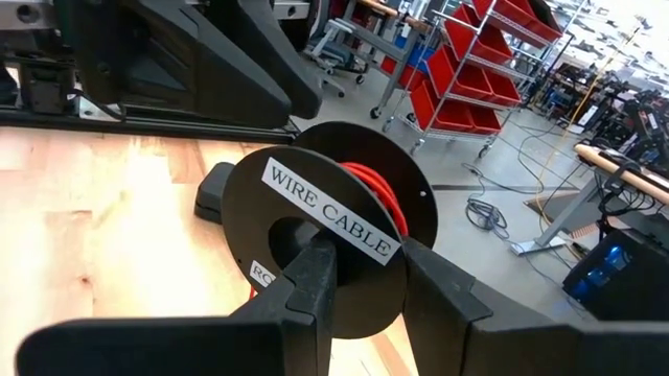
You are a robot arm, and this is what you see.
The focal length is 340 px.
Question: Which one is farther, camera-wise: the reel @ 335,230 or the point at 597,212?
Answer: the point at 597,212

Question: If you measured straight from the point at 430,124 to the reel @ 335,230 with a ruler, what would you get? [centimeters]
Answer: 302.0 cm

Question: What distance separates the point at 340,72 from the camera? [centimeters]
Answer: 425.1 cm

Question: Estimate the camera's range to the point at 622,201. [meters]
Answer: 2.011 m

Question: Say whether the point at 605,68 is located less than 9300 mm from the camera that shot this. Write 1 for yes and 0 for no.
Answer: 1

